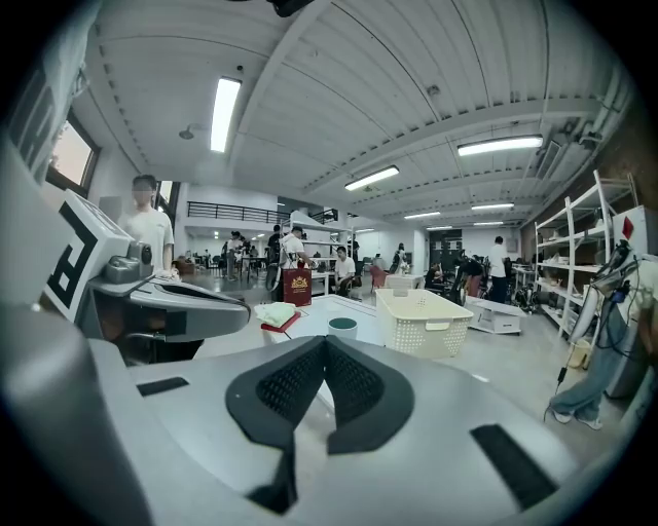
Next: depth of the surface at x=387, y=188 minus depth of the surface at x=400, y=276. Use cm. Digits only. -> 69
From the camera's point of view, is the surface at x=316, y=132 or the basket located at x=424, y=322 farther away? -> surface at x=316, y=132
camera to the surface at x=202, y=159 longer than camera to the surface at x=438, y=134? Yes or no? -> yes
How far from the camera would you say the surface at x=351, y=273 is in cm? Digits only. -> 334
Is the surface at x=417, y=211 less than 900 centimeters out from the lens? Yes or no? -> yes
Please determine how far apart the basket located at x=424, y=322 and the surface at x=400, y=276 are. Use cm. Digits only. -> 301
How long would a straight line from the surface at x=438, y=134 to the surface at x=316, y=132 be in cm? Digits only. -> 171
